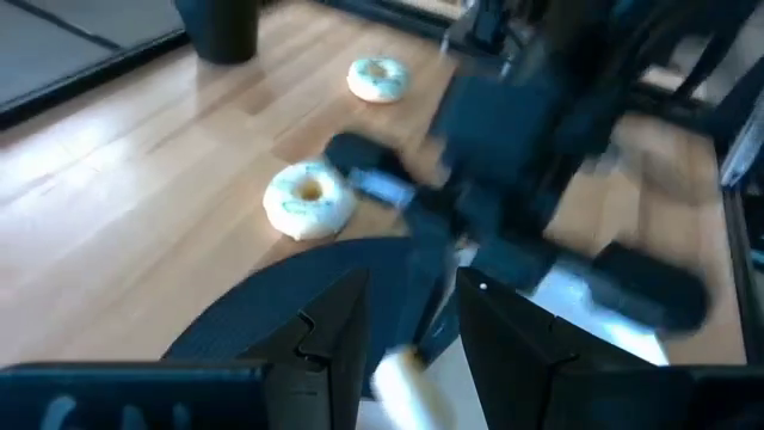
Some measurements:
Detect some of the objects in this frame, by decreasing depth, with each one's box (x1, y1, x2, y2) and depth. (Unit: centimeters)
white frosted donut: [347, 57, 409, 103]; 50.0 cm
dark gray cup: [175, 0, 259, 64]; 49.6 cm
dark blue round placemat: [164, 238, 432, 397]; 31.5 cm

